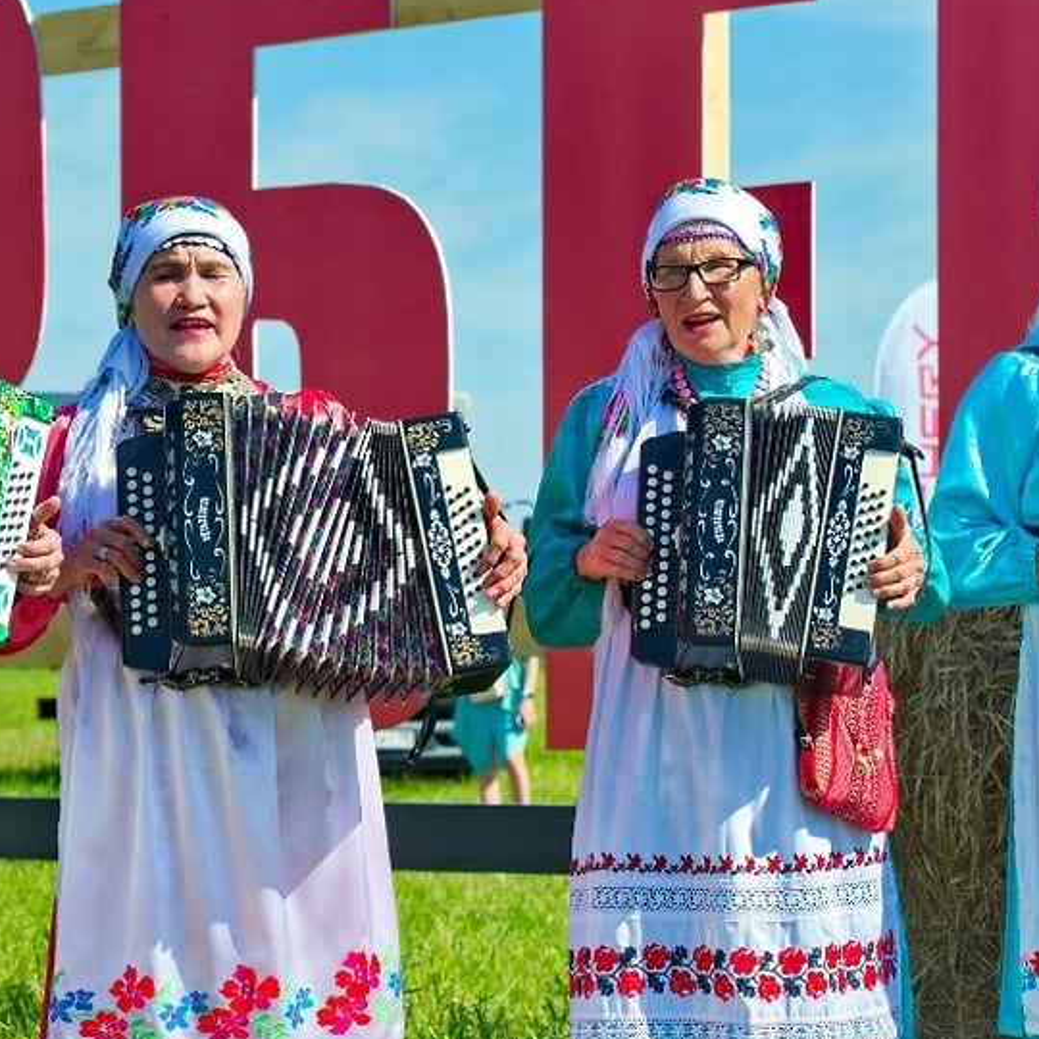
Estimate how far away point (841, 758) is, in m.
3.861
